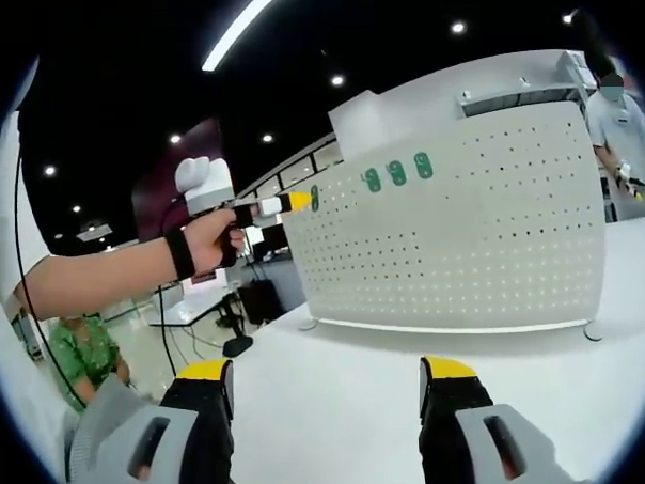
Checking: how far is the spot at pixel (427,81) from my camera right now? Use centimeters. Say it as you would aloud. Two hundred eight centimetres
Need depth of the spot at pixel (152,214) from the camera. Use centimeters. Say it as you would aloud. Seventy-six centimetres
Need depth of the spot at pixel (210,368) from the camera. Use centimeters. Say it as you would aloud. Eight centimetres
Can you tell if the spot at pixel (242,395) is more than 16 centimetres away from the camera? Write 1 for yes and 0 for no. 1
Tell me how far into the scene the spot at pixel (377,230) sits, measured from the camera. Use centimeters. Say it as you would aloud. Forty-three centimetres
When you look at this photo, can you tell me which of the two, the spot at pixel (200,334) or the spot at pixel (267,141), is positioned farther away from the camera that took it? The spot at pixel (267,141)
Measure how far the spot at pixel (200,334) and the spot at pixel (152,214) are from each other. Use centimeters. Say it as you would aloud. Two hundred eighty-six centimetres
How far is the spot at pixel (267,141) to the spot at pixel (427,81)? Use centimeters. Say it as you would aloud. Two hundred eighty-nine centimetres
